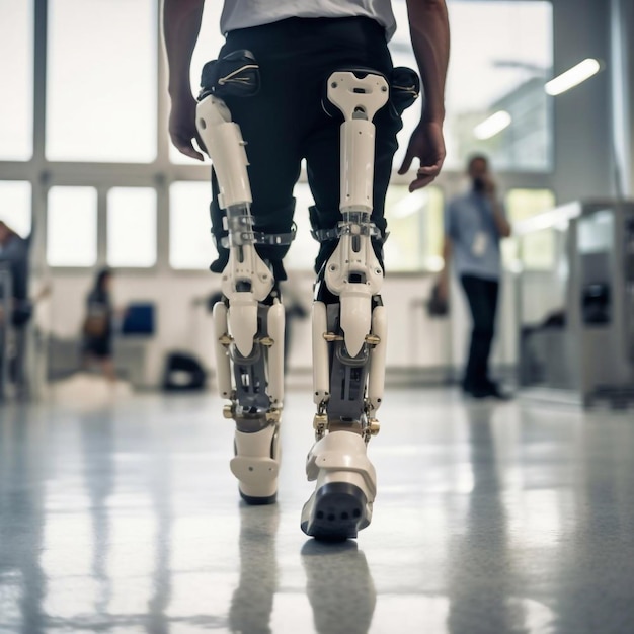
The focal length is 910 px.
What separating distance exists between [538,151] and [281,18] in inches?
346

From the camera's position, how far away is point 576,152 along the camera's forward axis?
9836mm

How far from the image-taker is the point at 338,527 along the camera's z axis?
1.40 meters

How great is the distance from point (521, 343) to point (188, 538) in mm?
5219

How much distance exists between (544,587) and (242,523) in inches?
25.6

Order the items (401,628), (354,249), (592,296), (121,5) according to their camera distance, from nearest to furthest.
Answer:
(401,628) → (354,249) → (592,296) → (121,5)

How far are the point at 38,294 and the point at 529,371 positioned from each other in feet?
14.2

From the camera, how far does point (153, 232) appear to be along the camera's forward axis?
9305mm

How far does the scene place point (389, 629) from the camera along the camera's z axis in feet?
3.20

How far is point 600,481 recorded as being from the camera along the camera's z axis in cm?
215

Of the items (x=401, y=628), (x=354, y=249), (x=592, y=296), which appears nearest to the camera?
(x=401, y=628)

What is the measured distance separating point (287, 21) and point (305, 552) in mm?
910

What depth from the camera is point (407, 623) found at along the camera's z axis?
998 mm

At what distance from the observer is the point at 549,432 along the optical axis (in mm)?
3547

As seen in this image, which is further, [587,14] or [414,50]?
[587,14]

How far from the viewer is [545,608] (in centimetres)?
105

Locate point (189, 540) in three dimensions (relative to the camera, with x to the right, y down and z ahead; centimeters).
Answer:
(-21, 37, 150)

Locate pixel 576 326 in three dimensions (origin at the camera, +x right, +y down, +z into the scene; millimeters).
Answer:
(1524, 56, 5312)

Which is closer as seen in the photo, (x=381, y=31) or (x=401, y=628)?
(x=401, y=628)

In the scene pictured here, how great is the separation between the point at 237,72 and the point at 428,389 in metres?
6.84

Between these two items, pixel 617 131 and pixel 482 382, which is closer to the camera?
pixel 482 382

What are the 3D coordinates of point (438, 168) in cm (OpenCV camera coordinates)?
(23, -28, 171)

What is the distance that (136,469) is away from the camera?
99.0 inches
